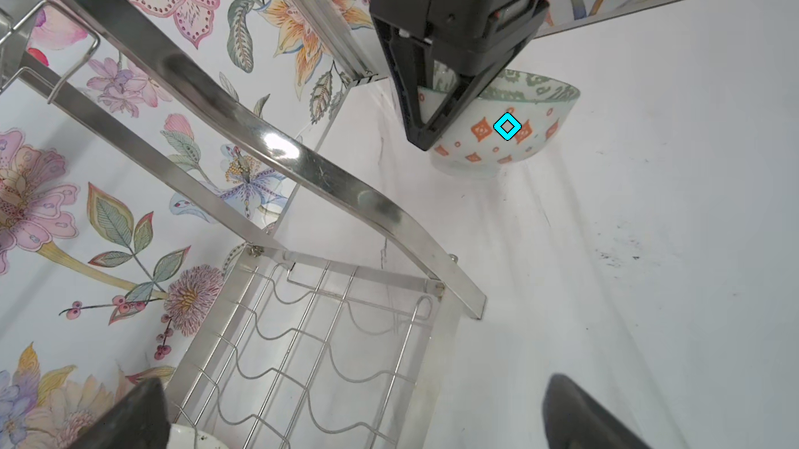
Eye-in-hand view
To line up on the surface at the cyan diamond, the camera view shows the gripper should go up.
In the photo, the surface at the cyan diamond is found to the right of the gripper.
